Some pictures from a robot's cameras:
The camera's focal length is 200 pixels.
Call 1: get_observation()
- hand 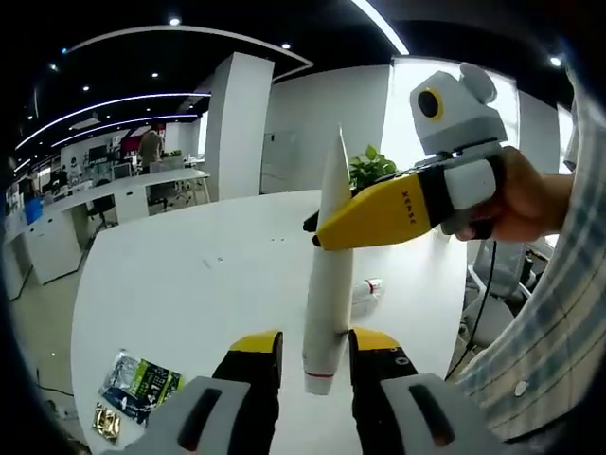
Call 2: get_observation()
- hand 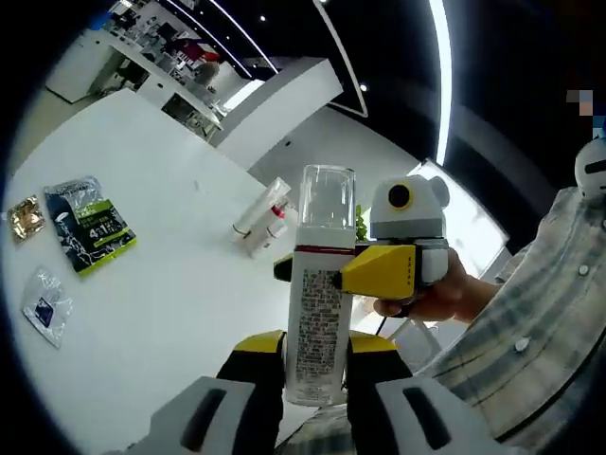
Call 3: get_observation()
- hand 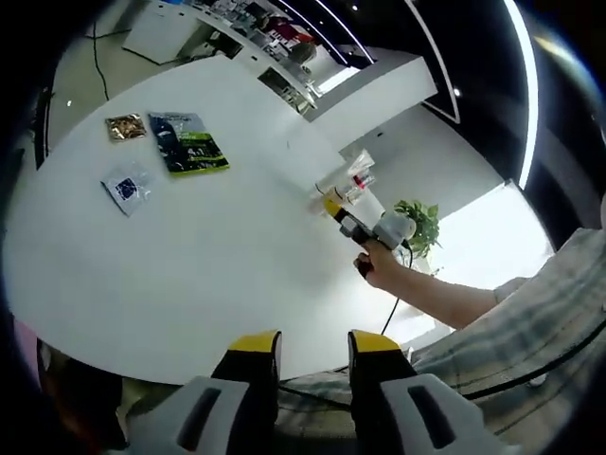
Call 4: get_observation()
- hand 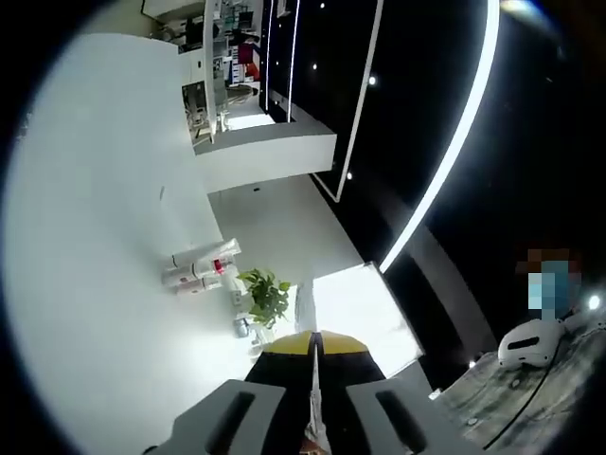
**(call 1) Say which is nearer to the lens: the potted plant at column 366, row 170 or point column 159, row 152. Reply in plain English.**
The potted plant at column 366, row 170 sits closer.

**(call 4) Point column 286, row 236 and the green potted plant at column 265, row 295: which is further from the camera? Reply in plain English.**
That's point column 286, row 236.

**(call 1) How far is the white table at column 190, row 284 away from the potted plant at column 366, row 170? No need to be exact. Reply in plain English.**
Estimated: 94 cm.

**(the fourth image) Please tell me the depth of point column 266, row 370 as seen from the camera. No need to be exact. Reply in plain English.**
7 cm, roughly.

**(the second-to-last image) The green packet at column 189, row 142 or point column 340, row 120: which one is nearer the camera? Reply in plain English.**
the green packet at column 189, row 142

